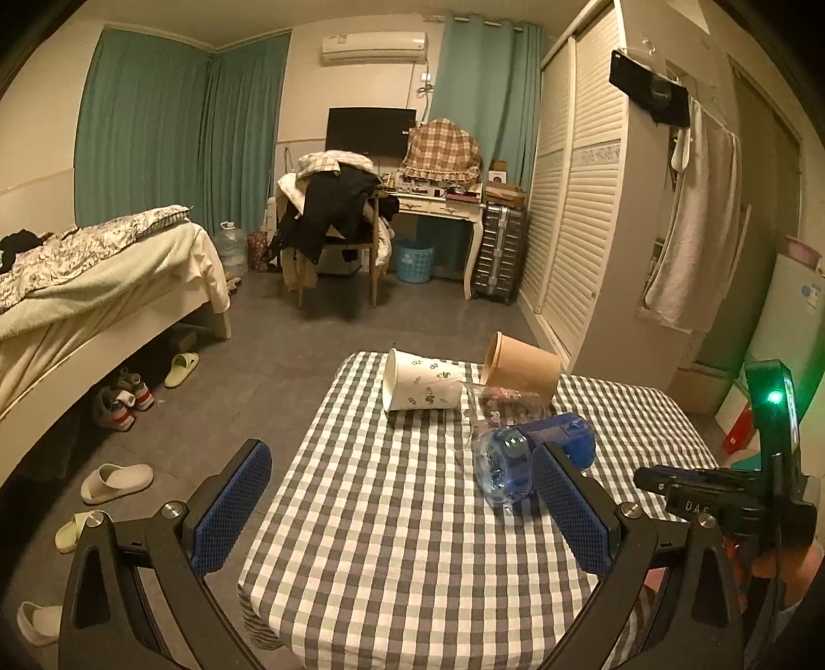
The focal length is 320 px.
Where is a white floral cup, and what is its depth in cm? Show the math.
Location: (416, 382)
Opposite edges: (420, 408), (425, 358)
Span in the image = √((425 - 420)² + (408 - 358)²) = 50 px
Actual span ≈ 5.6 cm
Depth = focal length × actual span / span in the image = 320 × 5.6 / 50 = 35.8 cm
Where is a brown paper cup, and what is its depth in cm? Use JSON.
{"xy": [520, 366], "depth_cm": 35.2}
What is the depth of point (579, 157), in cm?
130.3
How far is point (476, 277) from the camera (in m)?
2.220
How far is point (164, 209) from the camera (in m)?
0.877
